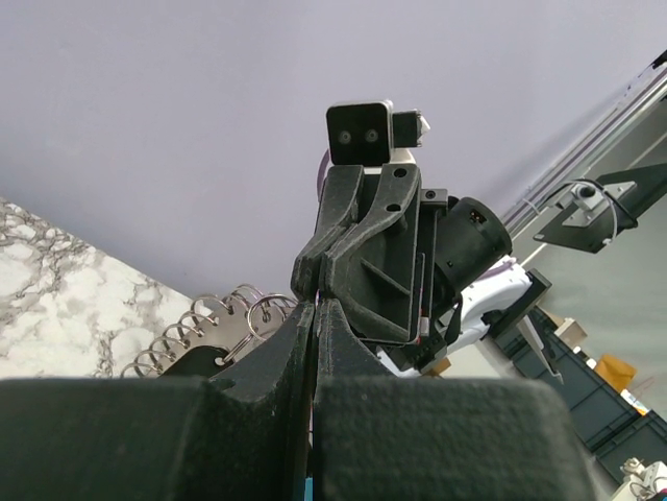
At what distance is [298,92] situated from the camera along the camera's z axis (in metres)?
0.60

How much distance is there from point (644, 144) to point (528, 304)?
2961 mm

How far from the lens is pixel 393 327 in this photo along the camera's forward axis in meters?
0.19

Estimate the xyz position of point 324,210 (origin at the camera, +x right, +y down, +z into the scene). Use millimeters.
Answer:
(-7, -24, 215)

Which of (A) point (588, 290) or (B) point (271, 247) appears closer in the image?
(B) point (271, 247)

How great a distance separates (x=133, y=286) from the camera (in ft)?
1.91

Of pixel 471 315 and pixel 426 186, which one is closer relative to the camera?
pixel 471 315

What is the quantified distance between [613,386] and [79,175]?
244.7cm

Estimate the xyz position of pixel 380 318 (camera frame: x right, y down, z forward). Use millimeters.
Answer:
(19, 27, 178)

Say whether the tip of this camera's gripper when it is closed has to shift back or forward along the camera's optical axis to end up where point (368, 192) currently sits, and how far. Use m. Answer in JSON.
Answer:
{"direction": "forward", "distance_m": 0.086}

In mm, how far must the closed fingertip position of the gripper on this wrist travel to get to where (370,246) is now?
51

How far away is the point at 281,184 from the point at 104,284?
295mm

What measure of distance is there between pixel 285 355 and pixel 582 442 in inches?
95.37

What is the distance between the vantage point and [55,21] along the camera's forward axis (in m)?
0.48

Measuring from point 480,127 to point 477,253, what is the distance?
484 millimetres

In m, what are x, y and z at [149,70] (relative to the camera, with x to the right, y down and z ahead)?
(-0.248, -0.244, 0.534)

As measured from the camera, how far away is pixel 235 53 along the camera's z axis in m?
0.55

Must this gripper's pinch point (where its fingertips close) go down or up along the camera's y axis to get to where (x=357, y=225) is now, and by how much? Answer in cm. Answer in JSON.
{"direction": "up", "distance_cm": 3.2}

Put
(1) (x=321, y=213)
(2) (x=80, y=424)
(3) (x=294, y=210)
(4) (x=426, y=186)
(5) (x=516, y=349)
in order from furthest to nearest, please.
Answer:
(5) (x=516, y=349), (4) (x=426, y=186), (3) (x=294, y=210), (1) (x=321, y=213), (2) (x=80, y=424)

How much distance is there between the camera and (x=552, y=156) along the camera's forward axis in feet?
2.55

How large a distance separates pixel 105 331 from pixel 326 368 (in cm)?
48.6

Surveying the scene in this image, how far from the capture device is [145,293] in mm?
588

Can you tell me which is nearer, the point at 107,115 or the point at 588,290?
the point at 107,115

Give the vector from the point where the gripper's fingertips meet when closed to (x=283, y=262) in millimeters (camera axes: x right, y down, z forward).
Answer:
(-89, -7, 590)

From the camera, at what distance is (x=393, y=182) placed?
0.739 feet

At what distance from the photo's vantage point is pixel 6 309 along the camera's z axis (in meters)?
0.41

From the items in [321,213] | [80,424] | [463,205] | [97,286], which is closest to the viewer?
[80,424]
